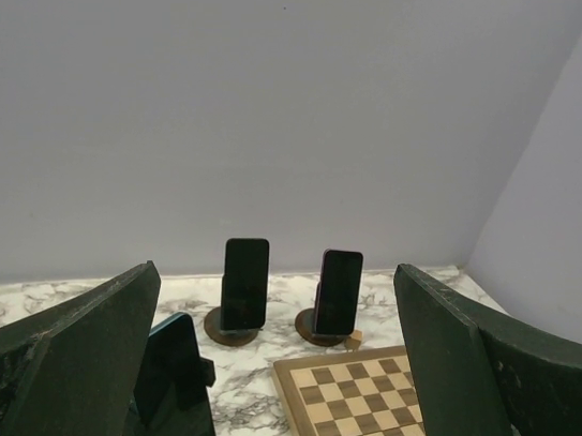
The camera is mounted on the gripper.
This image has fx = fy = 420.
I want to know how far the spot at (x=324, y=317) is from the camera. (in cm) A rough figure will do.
That's 70cm.
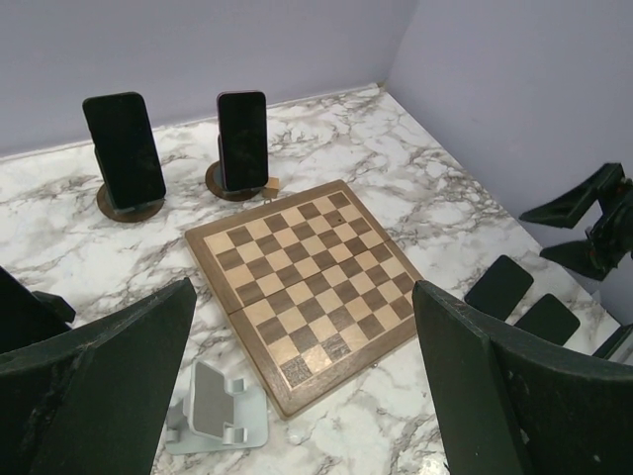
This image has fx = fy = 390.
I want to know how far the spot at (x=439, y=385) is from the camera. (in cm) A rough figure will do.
That's 12cm.
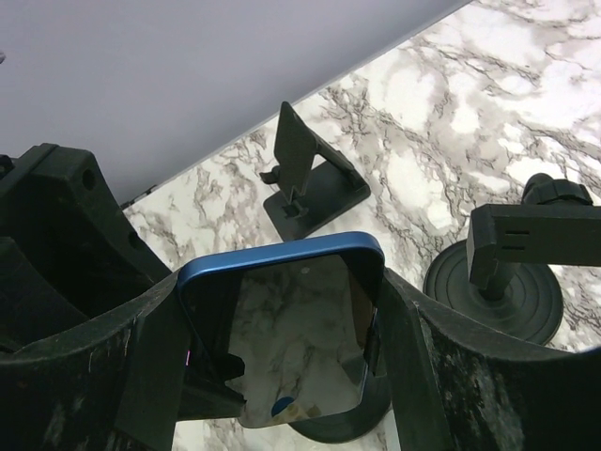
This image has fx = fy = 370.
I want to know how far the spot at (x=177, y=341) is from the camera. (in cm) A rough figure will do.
That's 12cm.
